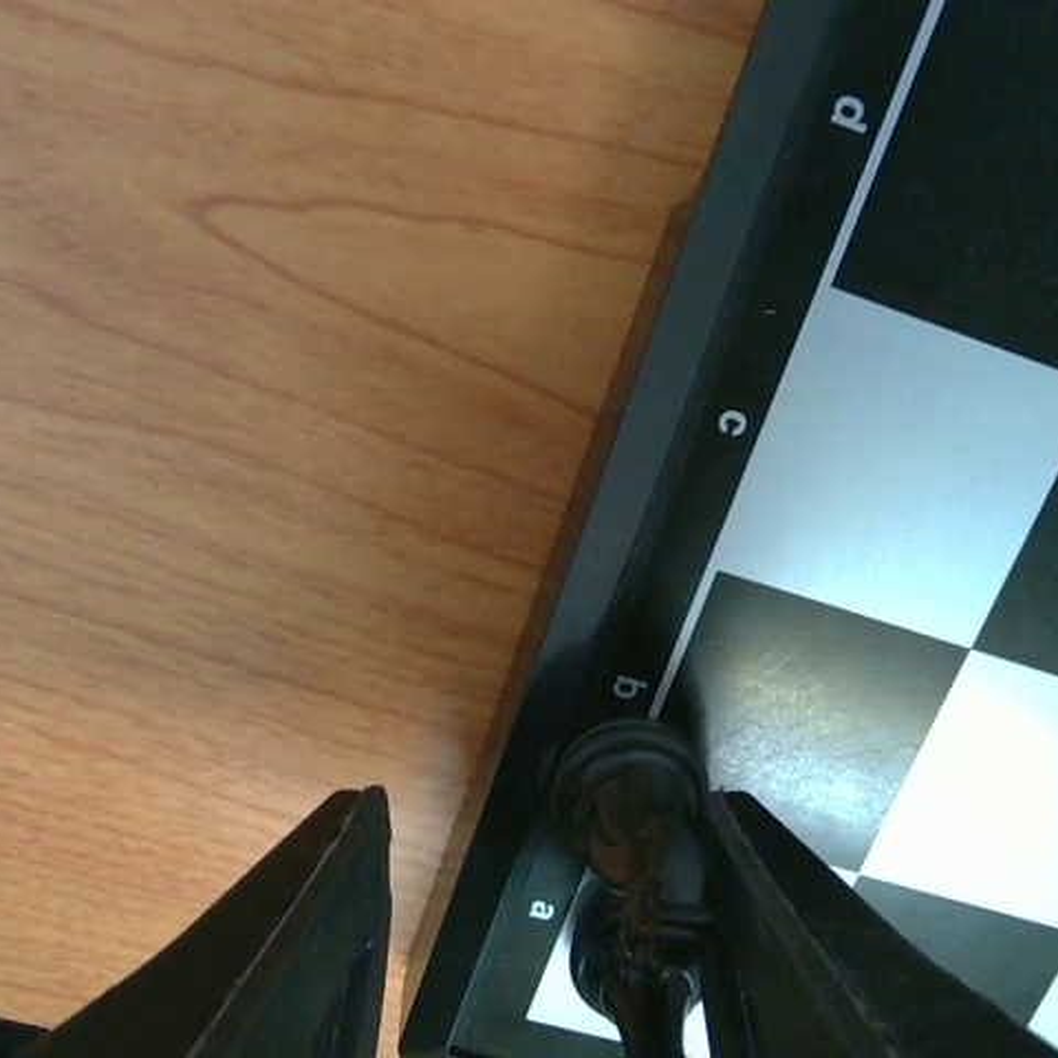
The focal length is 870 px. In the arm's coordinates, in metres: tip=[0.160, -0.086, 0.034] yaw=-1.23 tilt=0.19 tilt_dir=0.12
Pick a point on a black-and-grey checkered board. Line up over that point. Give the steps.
Black-and-grey checkered board: at (970, 633)
Where the gripper would land: (542, 813)
Offset right in the image ≈ 0.049 m
Offset up in the image ≈ 0.022 m
Image right, in the arm's axes = (cos(yaw), sin(yaw)) = (cos(-1.23), sin(-1.23)) = (0.334, -0.942)
Image up, in the arm's axes = (-sin(yaw), cos(yaw)) = (0.942, 0.334)
Move = offset right · image right + offset up · image up = 0.049 · (0.334, -0.942) + 0.022 · (0.942, 0.334) = (0.037, -0.039) m
Goal = tip + move = (0.160, -0.086) + (0.037, -0.039) = (0.197, -0.125) m
Length of the move = √(0.037² + (-0.039)²) = 0.054 m
Lined up to begin with (within 0.02 m)? 0.054 ≥ 0.02, so no
